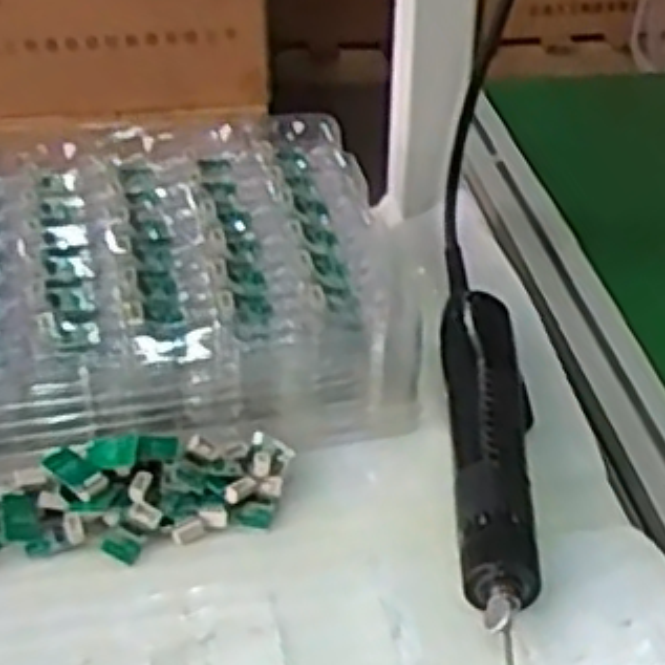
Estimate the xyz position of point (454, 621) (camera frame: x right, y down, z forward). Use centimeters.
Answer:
(5.1, 12.2, 49.2)

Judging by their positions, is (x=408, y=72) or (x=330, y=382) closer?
(x=330, y=382)

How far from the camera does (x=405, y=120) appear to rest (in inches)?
29.79

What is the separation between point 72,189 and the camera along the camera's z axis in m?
0.682

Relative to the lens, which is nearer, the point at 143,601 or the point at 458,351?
the point at 143,601

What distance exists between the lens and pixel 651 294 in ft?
3.054

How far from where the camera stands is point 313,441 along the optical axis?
1.937 ft

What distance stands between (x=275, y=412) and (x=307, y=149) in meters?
0.194

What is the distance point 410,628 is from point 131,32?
1791 mm

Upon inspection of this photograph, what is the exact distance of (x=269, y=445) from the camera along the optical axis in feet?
1.860

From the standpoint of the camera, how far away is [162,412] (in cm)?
56.5

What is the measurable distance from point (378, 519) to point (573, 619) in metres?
0.103

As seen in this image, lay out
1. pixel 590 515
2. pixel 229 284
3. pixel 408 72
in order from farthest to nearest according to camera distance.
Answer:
1. pixel 408 72
2. pixel 229 284
3. pixel 590 515

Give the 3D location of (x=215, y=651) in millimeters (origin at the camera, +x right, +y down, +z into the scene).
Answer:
(-48, 131, 481)

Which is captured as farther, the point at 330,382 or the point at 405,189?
the point at 405,189

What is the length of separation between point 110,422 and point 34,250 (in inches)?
4.77

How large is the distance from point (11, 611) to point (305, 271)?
22.5cm

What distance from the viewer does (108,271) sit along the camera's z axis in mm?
611

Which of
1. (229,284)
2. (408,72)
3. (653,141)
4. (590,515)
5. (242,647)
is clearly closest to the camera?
(242,647)

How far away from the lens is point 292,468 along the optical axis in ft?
1.859

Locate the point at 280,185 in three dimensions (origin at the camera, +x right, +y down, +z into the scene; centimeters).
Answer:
(-3.0, -8.4, 68.7)

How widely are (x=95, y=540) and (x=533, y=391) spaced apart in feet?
0.782

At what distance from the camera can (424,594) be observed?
1.654ft
